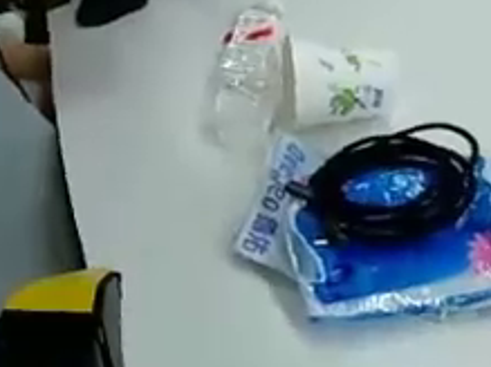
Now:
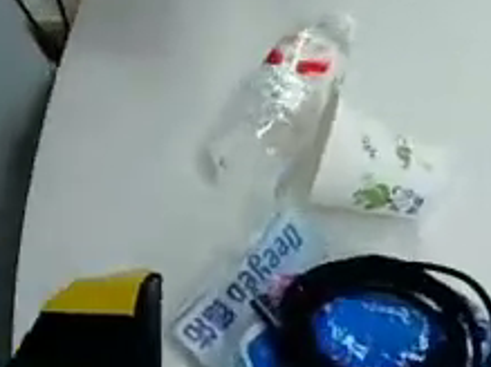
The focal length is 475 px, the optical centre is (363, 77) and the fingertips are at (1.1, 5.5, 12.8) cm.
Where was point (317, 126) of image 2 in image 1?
[282, 75]
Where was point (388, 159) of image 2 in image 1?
[343, 67]
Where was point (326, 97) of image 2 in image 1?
[280, 49]
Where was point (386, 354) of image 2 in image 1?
[406, 192]
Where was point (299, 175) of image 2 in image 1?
[282, 115]
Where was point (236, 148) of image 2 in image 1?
[225, 108]
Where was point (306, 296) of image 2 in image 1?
[326, 180]
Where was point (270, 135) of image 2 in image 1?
[247, 82]
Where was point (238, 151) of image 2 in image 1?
[228, 109]
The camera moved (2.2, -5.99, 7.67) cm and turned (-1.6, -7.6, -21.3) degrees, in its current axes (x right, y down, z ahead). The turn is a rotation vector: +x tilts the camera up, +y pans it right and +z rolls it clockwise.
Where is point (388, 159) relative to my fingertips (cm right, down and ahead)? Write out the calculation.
Same point in image 1: (343, 67)
Lens distortion: small
With the camera's turn undone = (343, 67) rotated by (1.6, 7.6, 21.3) degrees = (412, 59)
Disparity in y = 59 - 159 = -100 px
Pixels from centre = 59 - 77 = -18 px
Depth = (focal length · move down - pixels from centre · move ahead) / disparity = (475 · (-5.99) - (-18) · 7.67) / (-100) = (-2845.25 - (-138.06)) / (-100) = -2707.19 / (-100) = 27.1 cm
Right of the camera = (x - centre x) · depth / focal length = (388 - 363) · 27.1 / 475 = 1.4 cm
Down from the camera = (y - centre y) · depth / focal length = (159 - 77) · 27.1 / 475 = 4.7 cm
From the fingertips = (right, down, depth) - fingertips = (1.4, 4.7, 27.1) - (1.1, 5.5, 12.8) = (0.3, -0.8, 14.3) cm
Would closing now pinch that exact spot? no
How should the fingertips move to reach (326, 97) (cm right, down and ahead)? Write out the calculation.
Same point in image 1: (280, 49)
Lens distortion: small
With the camera's turn undone = (280, 49) rotated by (1.6, 7.6, 21.3) degrees = (360, 20)
Disparity in y = 20 - 97 = -77 px
Pixels from centre = 20 - 77 = -57 px
Depth = (focal length · move down - pixels from centre · move ahead) / disparity = (475 · (-5.99) - (-57) · 7.67) / (-77) = (-2845.25 - (-437.19)) / (-77) = -2408.06 / (-77) = 31.3 cm
Right of the camera = (x - centre x) · depth / focal length = (326 - 363) · 31.3 / 475 = -2.4 cm
Down from the camera = (y - centre y) · depth / focal length = (97 - 77) · 31.3 / 475 = 1.3 cm
From the fingertips = (right, down, depth) - fingertips = (-2.4, 1.3, 31.3) - (1.1, 5.5, 12.8) = (-3.5, -4.2, 18.5) cm
Would closing now pinch that exact spot? no
